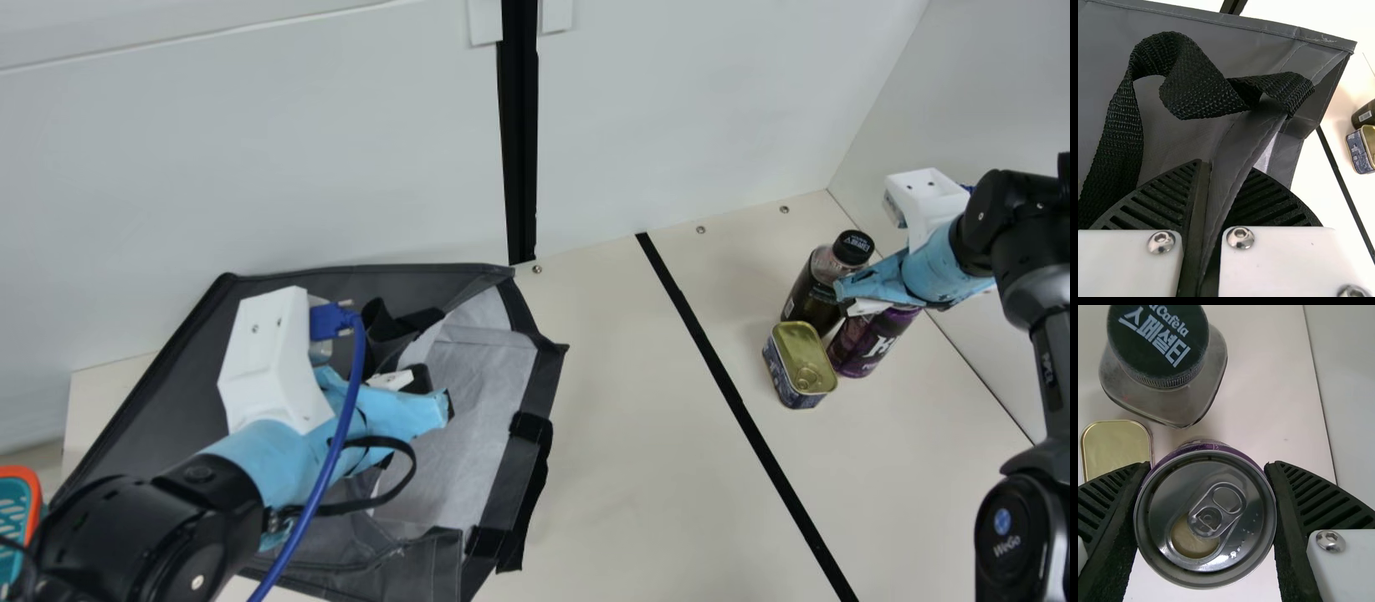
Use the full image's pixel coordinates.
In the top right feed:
* **the surface at (1345, 154) distance from lens:** 516 millimetres
* **the surface at (1356, 211) distance to camera:** 475 millimetres
* **the surface at (1351, 170) depth:** 507 millimetres
* **depth order the surface at (1372, 212) vs the surface at (1370, 69) - farther:** The surface at (1370, 69)
* **camera range to the surface at (1359, 174):** 509 millimetres
* **camera-to-surface at (1367, 221) distance:** 476 millimetres
